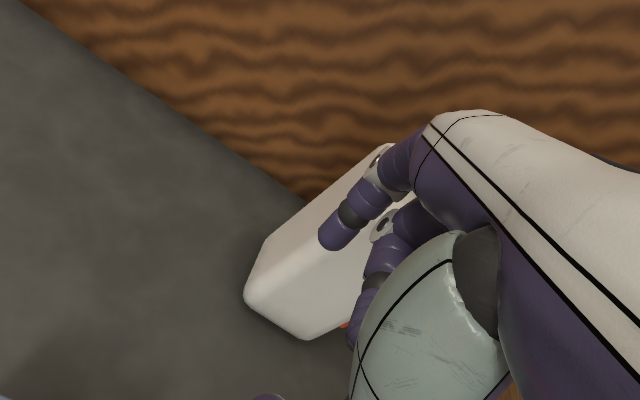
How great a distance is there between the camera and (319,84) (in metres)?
0.50

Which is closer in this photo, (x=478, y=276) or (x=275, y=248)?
(x=478, y=276)

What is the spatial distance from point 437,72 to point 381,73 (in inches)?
2.22

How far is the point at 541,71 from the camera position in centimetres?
44.5

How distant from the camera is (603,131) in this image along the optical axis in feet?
1.56

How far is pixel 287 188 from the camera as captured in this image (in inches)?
24.33

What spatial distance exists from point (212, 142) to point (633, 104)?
458mm

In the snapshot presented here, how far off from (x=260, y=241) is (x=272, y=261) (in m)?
0.09

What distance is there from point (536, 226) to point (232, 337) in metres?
0.43

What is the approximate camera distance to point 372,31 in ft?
1.48

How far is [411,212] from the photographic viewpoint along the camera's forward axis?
0.16 metres

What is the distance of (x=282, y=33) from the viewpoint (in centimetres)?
46.9

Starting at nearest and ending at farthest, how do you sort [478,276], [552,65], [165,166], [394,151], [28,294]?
[478,276], [394,151], [28,294], [552,65], [165,166]

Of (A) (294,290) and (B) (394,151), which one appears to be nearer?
(B) (394,151)

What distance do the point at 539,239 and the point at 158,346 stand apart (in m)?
0.40

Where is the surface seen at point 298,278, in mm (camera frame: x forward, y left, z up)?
(422, 20, -72)

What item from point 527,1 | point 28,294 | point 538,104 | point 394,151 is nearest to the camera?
point 394,151

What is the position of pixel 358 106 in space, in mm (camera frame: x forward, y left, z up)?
(510, -43, 104)

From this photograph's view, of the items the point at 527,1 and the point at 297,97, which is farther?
the point at 297,97

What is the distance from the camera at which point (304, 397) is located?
0.48 m

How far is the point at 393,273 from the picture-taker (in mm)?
93

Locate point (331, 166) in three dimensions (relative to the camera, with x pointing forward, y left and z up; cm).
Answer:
(57.7, -1.4, 4.2)

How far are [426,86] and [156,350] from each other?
1.196 ft
